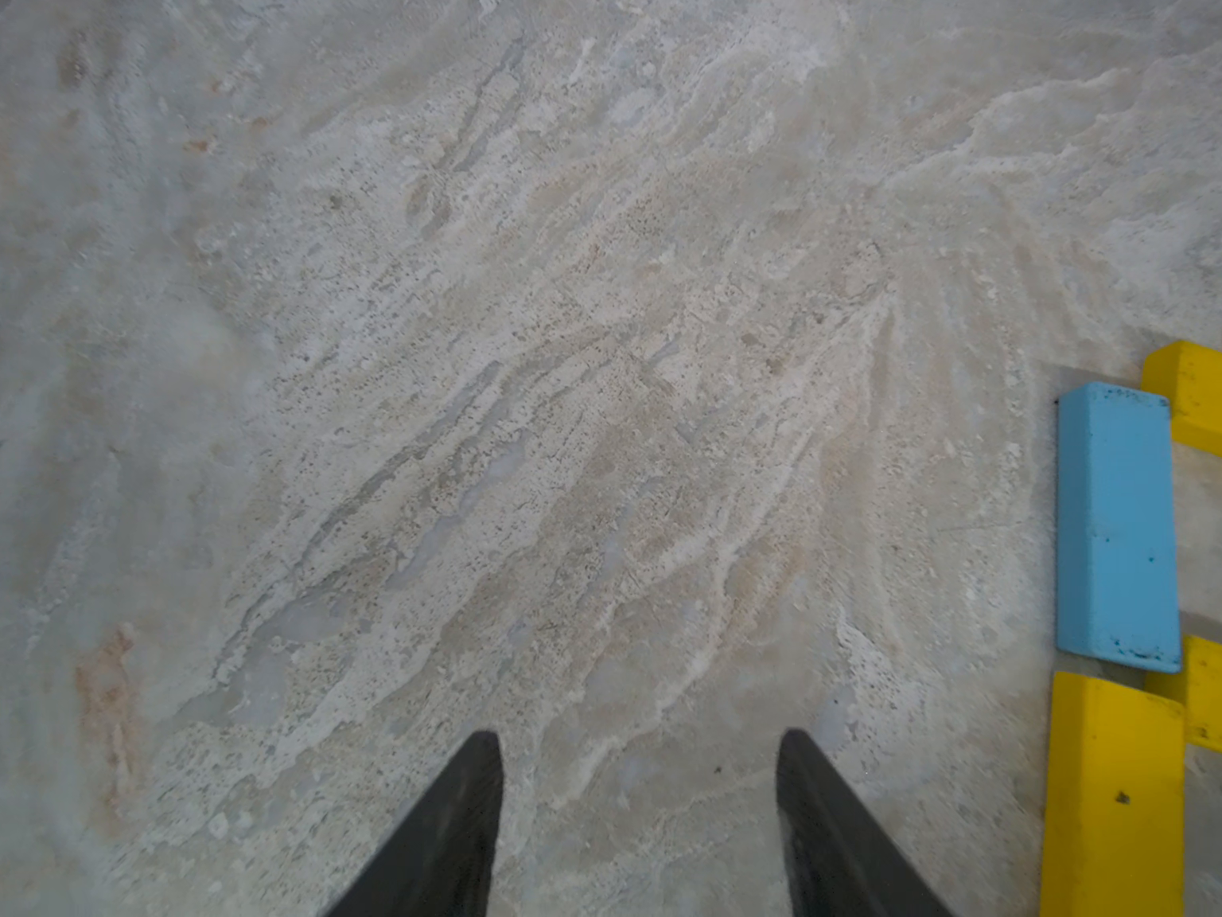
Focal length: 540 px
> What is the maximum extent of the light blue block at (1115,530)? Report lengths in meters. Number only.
0.086
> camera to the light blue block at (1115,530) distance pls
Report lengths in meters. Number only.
0.175
